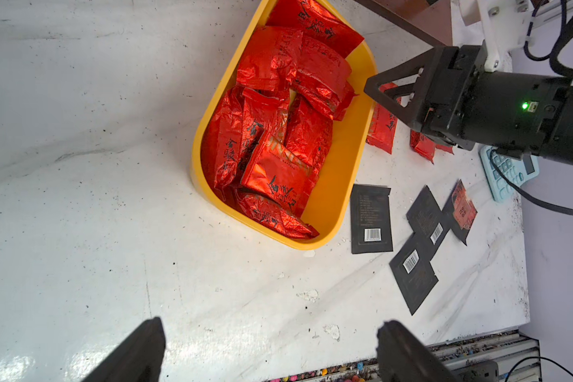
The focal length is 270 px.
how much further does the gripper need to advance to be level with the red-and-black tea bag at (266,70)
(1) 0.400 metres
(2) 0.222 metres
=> 2
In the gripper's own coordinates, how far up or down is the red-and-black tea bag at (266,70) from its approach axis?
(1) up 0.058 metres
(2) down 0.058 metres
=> 1
